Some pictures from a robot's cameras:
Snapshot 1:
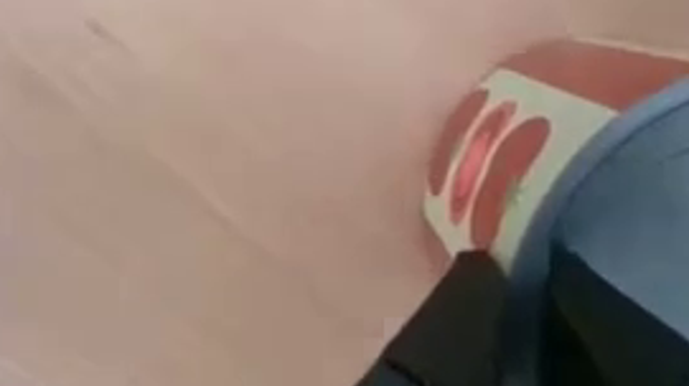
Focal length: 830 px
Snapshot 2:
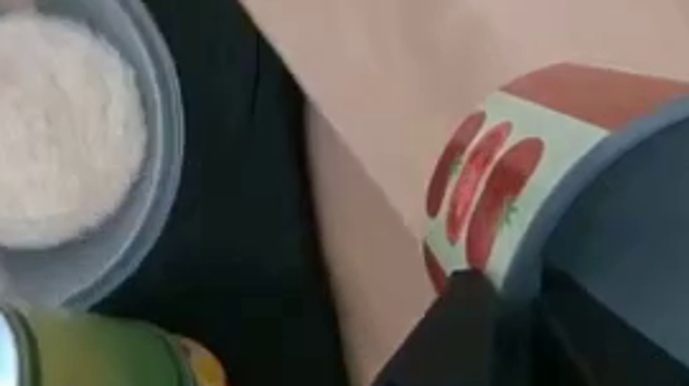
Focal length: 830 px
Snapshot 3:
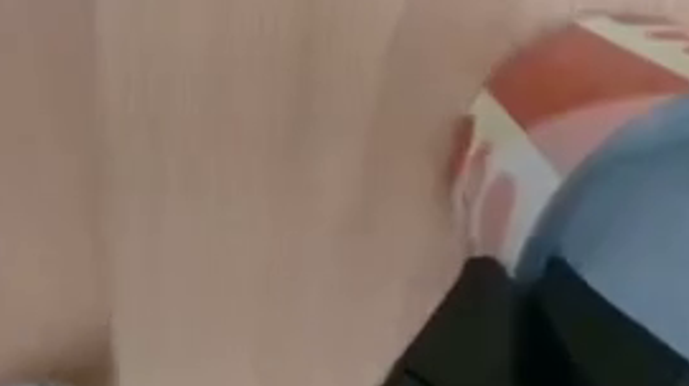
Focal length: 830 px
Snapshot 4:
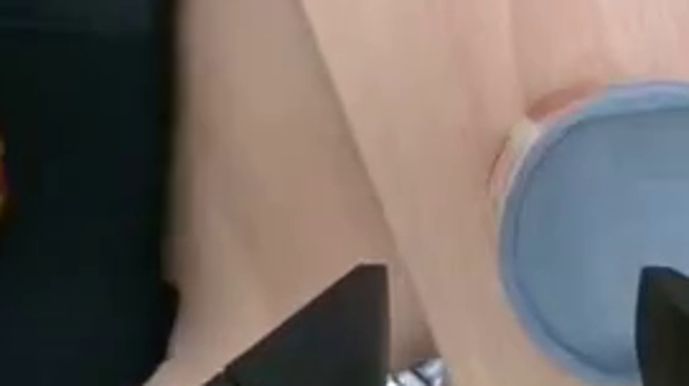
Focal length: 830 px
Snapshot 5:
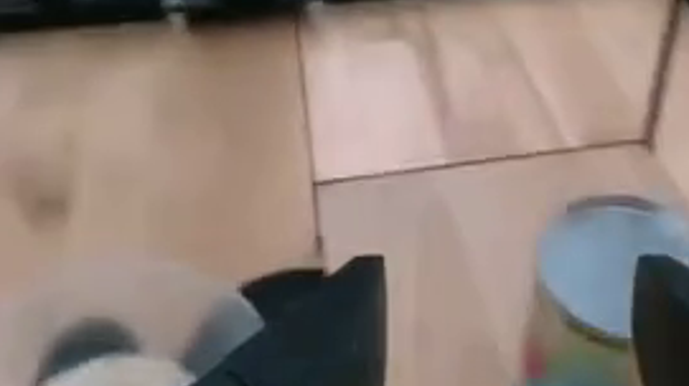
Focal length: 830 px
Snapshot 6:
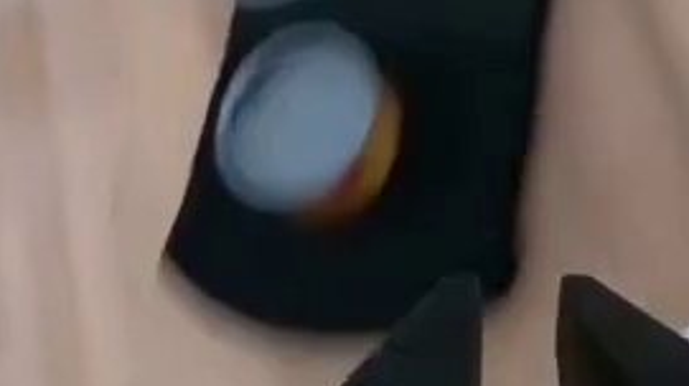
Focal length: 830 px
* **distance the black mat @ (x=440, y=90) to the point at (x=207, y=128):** 0.11 m
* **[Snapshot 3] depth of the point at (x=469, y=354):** 0.07 m
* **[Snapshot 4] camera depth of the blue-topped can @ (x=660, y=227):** 0.16 m
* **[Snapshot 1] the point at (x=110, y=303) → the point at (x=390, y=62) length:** 0.06 m
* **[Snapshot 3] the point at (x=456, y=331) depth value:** 0.08 m
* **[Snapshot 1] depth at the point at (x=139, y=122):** 0.14 m
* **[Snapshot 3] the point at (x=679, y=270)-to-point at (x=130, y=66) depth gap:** 0.03 m
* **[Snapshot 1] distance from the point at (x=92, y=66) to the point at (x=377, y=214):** 0.05 m
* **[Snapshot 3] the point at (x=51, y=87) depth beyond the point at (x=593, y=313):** 0.10 m
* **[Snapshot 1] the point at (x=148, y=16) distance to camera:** 0.14 m
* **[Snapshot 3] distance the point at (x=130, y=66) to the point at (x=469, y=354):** 0.09 m
